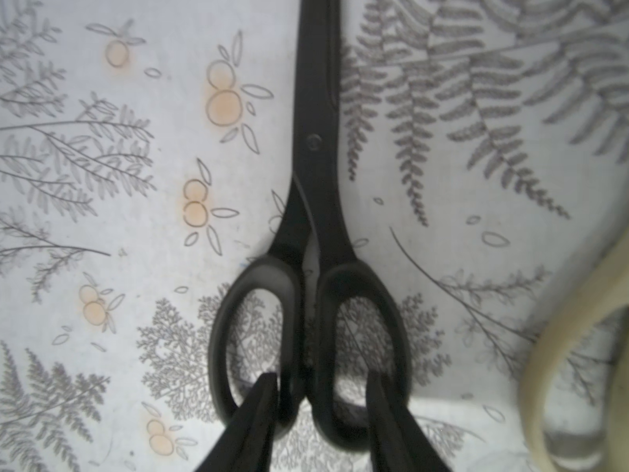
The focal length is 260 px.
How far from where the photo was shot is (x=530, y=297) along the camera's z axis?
3.39 inches

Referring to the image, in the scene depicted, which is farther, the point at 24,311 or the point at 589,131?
the point at 24,311

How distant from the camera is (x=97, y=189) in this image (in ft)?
0.341

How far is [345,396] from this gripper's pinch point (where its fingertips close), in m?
0.012

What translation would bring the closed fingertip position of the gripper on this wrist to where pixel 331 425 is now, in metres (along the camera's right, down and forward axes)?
(0.003, 0.013, 0.000)

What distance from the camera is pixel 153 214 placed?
0.102 m

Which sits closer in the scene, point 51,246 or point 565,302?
point 565,302

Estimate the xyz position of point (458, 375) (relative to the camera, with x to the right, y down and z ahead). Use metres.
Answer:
(0.052, 0.047, 0.093)

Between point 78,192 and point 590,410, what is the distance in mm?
201

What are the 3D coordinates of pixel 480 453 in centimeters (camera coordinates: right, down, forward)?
(6.2, 7.5, 9.6)

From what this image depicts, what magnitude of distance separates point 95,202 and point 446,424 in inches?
6.10

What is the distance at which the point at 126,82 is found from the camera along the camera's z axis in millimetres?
97

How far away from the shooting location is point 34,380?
12.1 cm

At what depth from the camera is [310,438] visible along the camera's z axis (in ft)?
0.346

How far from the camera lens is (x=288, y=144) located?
0.091m

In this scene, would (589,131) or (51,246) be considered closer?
(589,131)

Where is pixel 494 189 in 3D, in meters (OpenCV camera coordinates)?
(0.058, -0.014, 0.084)

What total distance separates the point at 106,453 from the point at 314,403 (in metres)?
0.104

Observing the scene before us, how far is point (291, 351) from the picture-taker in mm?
93

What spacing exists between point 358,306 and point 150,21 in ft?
0.386

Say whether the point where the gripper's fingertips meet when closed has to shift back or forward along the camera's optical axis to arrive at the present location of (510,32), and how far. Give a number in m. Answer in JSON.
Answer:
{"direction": "back", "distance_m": 0.018}

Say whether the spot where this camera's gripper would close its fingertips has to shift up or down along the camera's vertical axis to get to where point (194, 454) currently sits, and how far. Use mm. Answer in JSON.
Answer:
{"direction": "down", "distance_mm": 37}

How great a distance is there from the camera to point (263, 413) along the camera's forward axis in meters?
0.076

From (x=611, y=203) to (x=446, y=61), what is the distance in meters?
0.065

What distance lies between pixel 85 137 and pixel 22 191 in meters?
0.036
